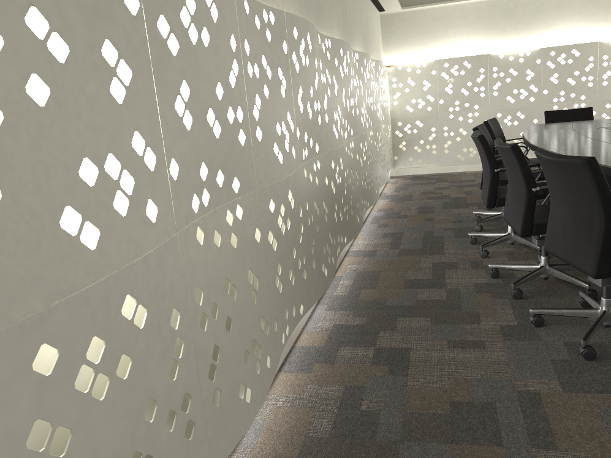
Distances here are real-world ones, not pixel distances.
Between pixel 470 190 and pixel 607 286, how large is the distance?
3585mm

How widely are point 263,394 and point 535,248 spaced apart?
7.73ft

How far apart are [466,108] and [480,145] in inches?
145

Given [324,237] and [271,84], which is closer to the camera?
[271,84]

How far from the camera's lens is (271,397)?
1.98 m

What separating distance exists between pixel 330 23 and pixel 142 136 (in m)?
2.70

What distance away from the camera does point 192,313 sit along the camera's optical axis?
4.38 ft

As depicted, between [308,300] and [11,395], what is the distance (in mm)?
1765

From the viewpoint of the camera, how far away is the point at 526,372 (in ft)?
6.49

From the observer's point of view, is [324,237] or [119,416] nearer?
[119,416]

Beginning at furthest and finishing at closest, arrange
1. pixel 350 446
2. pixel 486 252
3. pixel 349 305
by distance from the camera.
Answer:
pixel 486 252 > pixel 349 305 > pixel 350 446

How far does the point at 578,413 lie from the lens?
5.60 ft

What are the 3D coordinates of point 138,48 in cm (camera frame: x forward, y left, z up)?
(114, 35, 38)

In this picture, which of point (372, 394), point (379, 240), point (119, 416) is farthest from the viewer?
point (379, 240)

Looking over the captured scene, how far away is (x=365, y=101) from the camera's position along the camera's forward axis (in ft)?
15.2

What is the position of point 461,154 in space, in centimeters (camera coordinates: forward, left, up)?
(679, -194, 93)

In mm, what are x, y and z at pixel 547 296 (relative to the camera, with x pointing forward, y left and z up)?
(2656, -1182, -330)

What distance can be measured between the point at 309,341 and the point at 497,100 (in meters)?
5.15

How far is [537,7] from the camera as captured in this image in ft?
20.8

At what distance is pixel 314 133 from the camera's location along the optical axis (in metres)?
2.76

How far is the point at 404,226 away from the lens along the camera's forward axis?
437 centimetres

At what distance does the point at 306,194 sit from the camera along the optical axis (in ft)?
8.29

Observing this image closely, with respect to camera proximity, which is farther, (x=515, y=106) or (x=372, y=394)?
(x=515, y=106)
